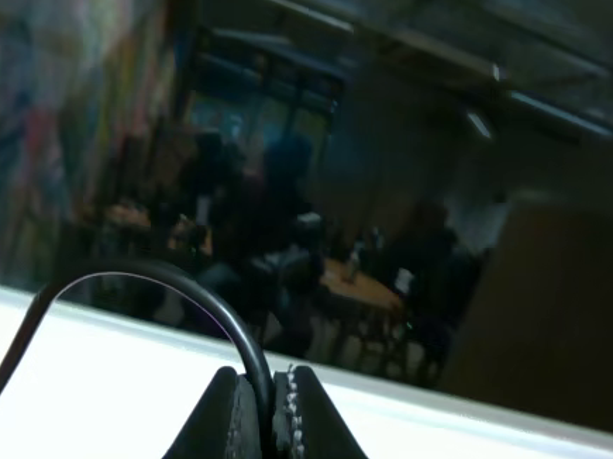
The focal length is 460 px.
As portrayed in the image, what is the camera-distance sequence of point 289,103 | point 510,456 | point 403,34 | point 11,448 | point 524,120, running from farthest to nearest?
point 524,120 → point 403,34 → point 289,103 → point 510,456 → point 11,448

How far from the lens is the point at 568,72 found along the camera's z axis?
4.940 feet

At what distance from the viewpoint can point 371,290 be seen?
138.9 cm

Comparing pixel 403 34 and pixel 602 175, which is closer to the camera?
pixel 403 34

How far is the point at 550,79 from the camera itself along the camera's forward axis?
1.493 meters

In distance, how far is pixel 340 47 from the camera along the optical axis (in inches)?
52.60

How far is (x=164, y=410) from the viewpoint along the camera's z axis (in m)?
0.546

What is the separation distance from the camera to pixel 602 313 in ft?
4.901

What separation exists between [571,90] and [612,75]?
149mm

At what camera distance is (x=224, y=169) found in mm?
1253

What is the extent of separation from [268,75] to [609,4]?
1.105m

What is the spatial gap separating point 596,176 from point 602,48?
403mm

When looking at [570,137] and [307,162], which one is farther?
[570,137]

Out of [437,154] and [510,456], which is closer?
[510,456]

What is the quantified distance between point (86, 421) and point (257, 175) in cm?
85.5

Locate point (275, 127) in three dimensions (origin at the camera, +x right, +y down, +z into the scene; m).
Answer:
(-0.091, -0.288, 1.291)

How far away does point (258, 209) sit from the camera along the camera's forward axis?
1.285 metres

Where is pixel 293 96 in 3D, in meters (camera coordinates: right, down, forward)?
(-0.040, -0.377, 1.302)

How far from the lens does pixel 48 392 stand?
0.512 metres

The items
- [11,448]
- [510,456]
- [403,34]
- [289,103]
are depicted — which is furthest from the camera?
[403,34]

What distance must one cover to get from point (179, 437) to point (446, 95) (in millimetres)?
1494

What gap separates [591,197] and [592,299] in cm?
32.2

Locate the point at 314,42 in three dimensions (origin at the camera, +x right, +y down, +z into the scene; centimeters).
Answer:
(2.1, -53.3, 131.4)
